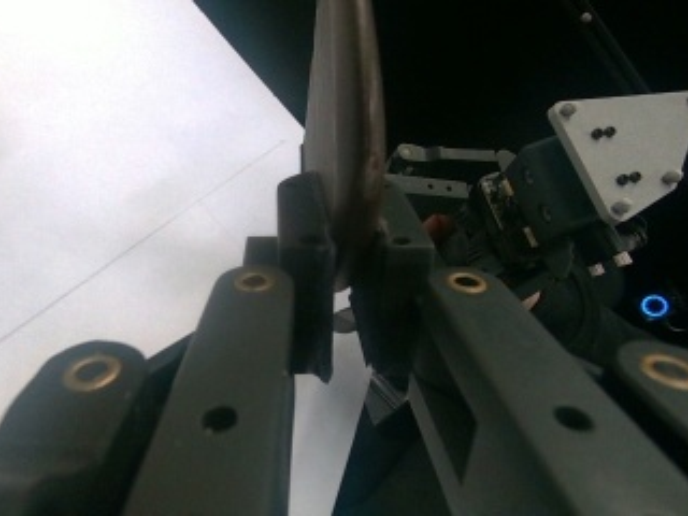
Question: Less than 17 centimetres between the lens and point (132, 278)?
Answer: no

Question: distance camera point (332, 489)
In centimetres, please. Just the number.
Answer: 29.8

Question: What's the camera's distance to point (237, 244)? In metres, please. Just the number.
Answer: 0.354

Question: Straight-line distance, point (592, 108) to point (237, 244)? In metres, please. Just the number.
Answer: 0.243

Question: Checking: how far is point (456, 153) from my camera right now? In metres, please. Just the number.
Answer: 0.255

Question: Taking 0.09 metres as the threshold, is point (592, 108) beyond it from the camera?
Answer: yes

